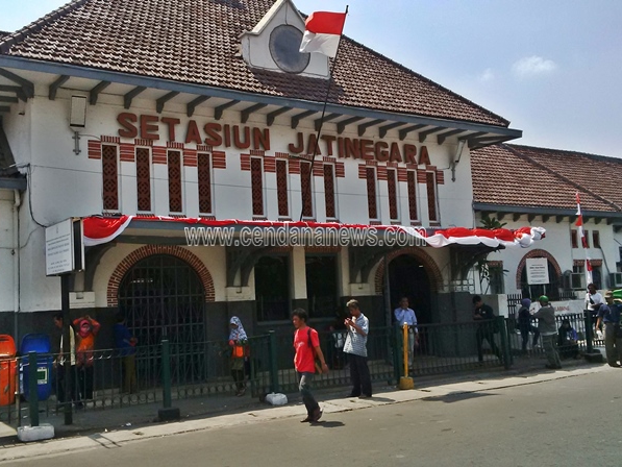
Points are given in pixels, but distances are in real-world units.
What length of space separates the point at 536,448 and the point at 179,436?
503 centimetres

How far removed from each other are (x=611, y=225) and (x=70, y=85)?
69.5ft

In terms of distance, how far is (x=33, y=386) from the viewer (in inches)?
407

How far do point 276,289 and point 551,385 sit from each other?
6979 mm

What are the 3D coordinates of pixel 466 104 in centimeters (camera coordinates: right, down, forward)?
(476, -394, 2146)

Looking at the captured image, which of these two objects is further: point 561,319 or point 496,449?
point 561,319

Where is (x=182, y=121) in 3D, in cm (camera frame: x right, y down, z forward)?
(-299, -261, 1626)

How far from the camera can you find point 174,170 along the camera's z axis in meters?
16.1

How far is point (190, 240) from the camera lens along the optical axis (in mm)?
13739

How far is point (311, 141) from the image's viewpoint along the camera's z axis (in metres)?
18.1

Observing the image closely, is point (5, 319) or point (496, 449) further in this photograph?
point (5, 319)

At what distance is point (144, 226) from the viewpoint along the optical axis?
43.4ft

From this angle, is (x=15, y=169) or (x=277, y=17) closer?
(x=15, y=169)

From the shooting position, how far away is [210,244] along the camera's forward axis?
46.2 ft

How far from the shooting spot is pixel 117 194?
1519 centimetres

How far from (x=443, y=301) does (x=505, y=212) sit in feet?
16.0

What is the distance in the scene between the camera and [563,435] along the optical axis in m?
8.61

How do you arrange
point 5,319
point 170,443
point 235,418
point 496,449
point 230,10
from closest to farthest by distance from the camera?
point 496,449
point 170,443
point 235,418
point 5,319
point 230,10

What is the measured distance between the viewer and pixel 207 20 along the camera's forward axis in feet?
64.3

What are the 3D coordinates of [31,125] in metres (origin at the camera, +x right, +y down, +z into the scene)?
(-5.68, -2.20, 14.18)

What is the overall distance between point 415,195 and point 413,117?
2338 millimetres

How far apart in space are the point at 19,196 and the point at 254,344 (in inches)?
233

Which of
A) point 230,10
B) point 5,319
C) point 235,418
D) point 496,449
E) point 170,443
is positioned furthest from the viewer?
point 230,10
